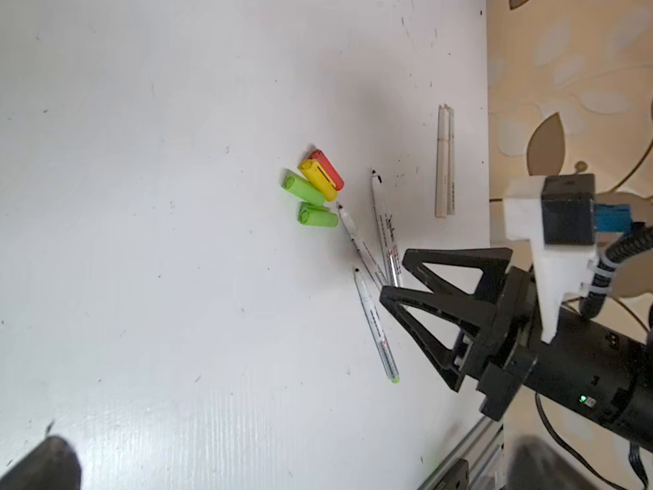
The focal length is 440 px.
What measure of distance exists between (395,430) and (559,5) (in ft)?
2.277

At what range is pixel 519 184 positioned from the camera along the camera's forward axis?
0.906 feet

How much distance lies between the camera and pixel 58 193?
0.191 m

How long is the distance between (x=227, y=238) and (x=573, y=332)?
22.6 cm

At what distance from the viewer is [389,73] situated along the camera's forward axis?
45.5cm

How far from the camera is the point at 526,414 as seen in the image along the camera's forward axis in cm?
79.4

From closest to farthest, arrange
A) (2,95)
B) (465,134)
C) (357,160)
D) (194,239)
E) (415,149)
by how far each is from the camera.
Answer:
(2,95) → (194,239) → (357,160) → (415,149) → (465,134)

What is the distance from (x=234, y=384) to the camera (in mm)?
284

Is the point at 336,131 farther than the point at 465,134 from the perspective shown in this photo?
No

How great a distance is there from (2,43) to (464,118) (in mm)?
589

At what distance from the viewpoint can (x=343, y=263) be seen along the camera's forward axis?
1.267ft

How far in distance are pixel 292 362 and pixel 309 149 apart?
0.152 meters

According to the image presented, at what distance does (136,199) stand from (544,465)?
0.204 meters

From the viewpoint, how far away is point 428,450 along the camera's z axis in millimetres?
543

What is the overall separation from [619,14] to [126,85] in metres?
0.782

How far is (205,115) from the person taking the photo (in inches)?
10.19

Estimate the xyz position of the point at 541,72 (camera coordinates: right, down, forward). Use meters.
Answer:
(0.364, -0.277, 0.762)

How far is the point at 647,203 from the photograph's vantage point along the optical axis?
690 mm

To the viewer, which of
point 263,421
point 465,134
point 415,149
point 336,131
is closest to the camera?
point 263,421

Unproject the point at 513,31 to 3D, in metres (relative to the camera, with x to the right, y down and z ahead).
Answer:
(0.328, -0.356, 0.784)

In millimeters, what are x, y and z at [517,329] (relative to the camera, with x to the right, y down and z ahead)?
(120, 49, 293)

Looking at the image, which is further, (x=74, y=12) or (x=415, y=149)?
(x=415, y=149)

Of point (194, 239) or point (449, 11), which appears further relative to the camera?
point (449, 11)
